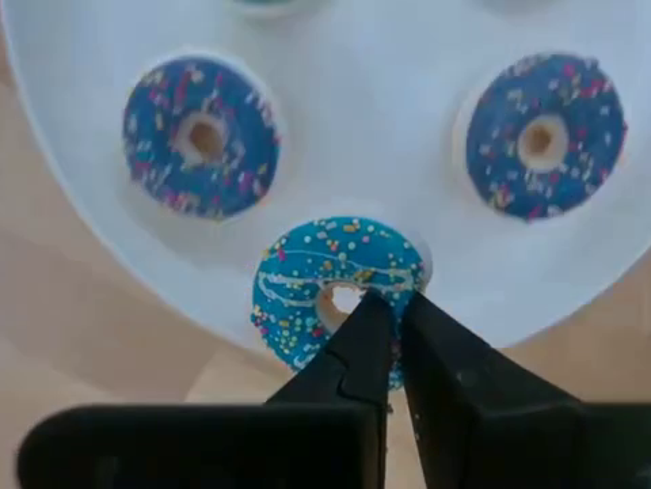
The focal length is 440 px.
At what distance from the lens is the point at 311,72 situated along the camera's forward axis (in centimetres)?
12.4

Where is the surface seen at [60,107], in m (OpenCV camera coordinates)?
(-0.075, -0.039, 0.128)

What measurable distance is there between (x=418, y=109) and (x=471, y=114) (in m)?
0.015

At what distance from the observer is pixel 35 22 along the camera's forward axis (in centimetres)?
12.0

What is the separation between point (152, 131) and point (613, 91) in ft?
0.428

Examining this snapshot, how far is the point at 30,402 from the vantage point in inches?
7.48

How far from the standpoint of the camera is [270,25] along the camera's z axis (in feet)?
0.395

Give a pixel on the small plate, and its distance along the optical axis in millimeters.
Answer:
(366, 136), 129 millimeters

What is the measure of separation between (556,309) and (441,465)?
0.084 meters

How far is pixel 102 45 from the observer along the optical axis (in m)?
0.125

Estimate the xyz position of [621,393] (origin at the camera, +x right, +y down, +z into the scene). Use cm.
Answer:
(12.1, 6.1, 17.1)

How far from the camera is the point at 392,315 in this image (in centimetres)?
9.7

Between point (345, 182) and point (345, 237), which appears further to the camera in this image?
point (345, 182)

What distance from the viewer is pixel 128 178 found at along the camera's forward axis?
135 mm

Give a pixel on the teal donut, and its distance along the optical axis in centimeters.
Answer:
(324,265), 10.5 centimeters

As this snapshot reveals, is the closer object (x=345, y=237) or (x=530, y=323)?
(x=345, y=237)

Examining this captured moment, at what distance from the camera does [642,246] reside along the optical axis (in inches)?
4.97

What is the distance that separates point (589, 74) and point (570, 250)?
0.051 metres

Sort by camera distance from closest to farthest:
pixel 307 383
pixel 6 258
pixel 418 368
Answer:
pixel 307 383 < pixel 418 368 < pixel 6 258
